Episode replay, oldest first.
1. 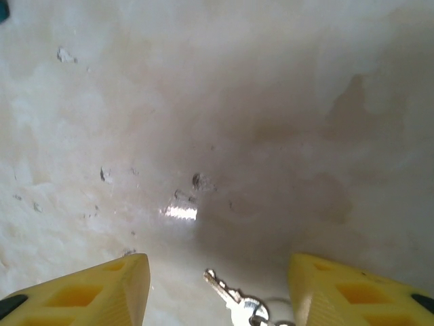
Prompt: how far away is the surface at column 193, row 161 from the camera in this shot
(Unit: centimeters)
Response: 9.9 cm

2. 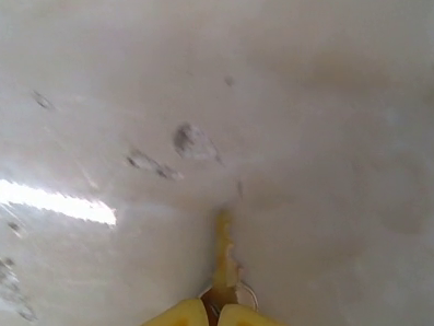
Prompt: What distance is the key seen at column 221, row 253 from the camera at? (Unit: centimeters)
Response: 9.1 cm

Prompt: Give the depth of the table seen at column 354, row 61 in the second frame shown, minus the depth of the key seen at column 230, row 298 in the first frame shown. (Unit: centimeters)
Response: -2.3 cm

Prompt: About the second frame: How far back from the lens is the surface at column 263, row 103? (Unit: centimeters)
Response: 8.4 cm

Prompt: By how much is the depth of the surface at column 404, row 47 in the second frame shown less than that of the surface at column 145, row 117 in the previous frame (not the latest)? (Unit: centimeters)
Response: 2.4 cm

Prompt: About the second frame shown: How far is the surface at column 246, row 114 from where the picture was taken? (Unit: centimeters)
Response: 8.4 cm

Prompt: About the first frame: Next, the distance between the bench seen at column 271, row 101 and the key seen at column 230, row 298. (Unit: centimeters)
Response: 7.6 cm

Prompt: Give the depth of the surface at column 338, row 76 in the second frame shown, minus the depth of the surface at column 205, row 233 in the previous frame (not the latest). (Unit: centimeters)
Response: -2.1 cm

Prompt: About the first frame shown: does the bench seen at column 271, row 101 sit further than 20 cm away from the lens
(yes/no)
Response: no

